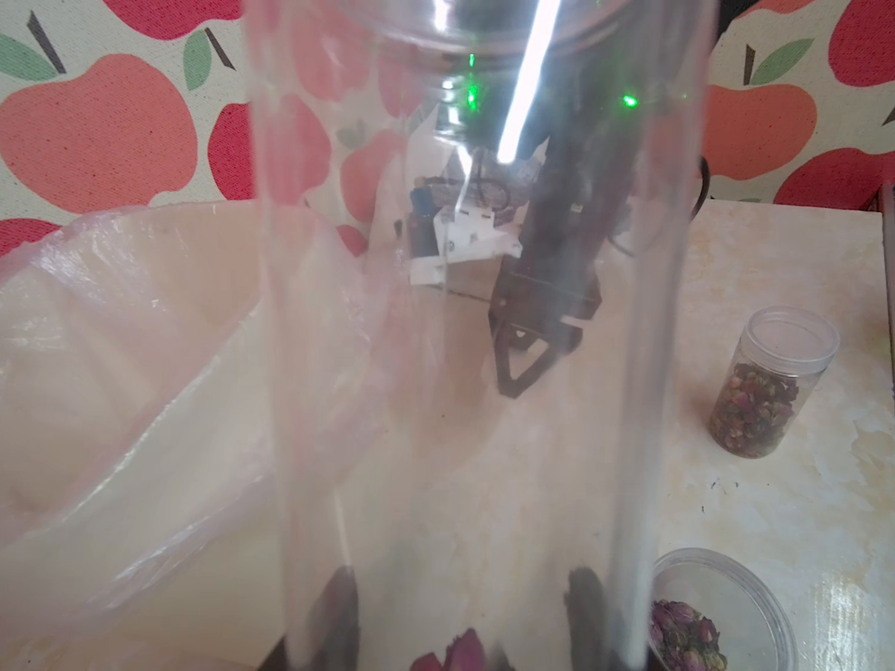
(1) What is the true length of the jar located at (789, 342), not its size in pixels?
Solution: 0.125 m
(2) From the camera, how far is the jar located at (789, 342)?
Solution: 0.286 m
